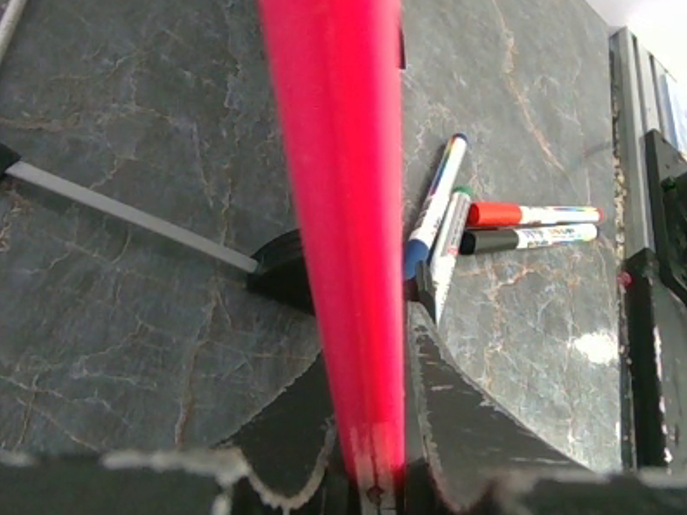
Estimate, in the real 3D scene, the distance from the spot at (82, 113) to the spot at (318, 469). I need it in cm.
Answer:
I get 20.2 cm.
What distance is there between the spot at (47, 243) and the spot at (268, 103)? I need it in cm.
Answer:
roughly 12.6 cm
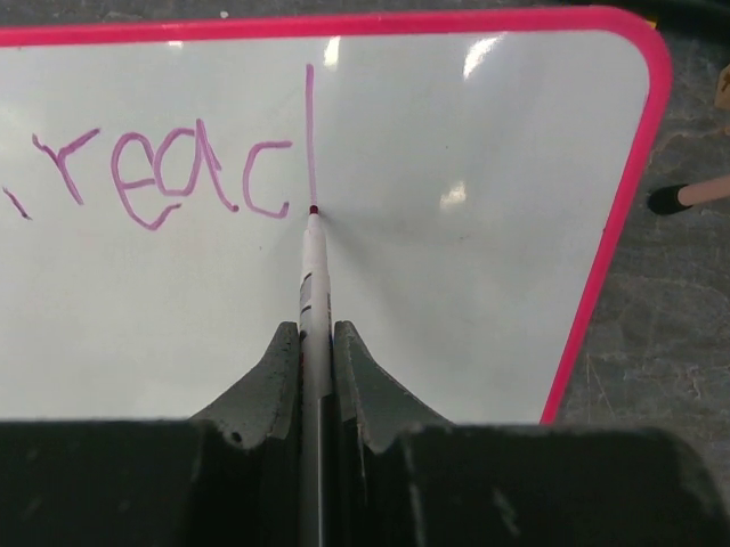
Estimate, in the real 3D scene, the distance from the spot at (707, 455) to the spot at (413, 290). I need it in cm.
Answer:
I get 28.0 cm.
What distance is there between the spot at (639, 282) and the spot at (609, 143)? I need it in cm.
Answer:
roughly 24.4 cm
